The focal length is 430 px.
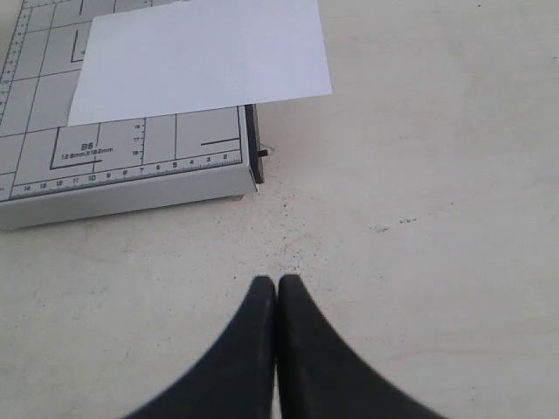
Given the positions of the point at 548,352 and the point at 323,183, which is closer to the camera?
the point at 548,352

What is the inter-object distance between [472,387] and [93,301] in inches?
8.20

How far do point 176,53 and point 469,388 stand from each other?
0.26m

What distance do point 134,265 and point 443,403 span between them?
183mm

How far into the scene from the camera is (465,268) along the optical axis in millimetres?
233

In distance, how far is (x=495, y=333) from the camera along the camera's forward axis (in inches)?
8.50

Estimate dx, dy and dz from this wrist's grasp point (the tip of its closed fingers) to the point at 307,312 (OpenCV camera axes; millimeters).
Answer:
(7, -6, -26)

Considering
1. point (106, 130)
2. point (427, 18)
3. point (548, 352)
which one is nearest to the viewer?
point (548, 352)

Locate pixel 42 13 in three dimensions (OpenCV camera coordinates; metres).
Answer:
(-0.182, -0.138, 0.335)

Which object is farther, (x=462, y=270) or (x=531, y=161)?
(x=531, y=161)

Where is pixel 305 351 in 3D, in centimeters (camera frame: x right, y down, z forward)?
(0.5, 2.9, 7.9)

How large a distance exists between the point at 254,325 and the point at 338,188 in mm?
186

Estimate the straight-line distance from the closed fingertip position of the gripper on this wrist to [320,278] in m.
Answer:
0.12

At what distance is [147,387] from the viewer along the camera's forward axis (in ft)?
0.74

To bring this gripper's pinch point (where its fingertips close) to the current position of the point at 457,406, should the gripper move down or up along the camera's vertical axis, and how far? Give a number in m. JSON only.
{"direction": "down", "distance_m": 0.068}

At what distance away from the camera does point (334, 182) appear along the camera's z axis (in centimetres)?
27.0

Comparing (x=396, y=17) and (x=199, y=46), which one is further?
(x=396, y=17)

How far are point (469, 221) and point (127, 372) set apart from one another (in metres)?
0.20

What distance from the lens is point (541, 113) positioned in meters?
0.27

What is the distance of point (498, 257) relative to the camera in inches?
9.18

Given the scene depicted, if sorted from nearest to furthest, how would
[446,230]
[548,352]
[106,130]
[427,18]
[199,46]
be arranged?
[548,352], [446,230], [106,130], [199,46], [427,18]

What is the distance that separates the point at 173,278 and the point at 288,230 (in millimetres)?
74

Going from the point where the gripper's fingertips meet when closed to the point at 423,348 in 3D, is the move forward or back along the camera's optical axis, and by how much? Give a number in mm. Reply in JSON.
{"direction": "forward", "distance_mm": 97}

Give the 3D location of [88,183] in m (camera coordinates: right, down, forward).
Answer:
(-0.109, -0.005, 0.250)

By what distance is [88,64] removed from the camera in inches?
11.86

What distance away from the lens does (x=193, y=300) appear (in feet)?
0.81

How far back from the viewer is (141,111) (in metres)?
0.27
